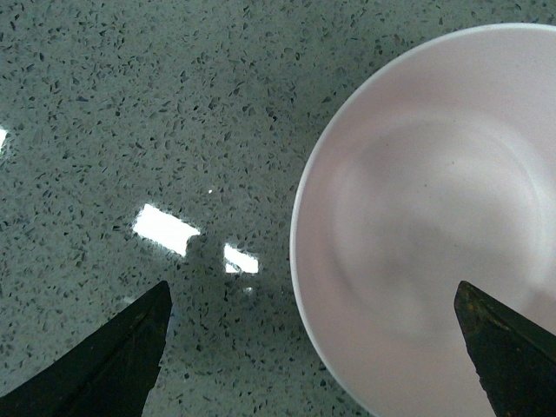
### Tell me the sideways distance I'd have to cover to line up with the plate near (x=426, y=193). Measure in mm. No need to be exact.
Right 50 millimeters.

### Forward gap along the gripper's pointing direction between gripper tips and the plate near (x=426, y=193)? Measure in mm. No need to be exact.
46 millimeters.

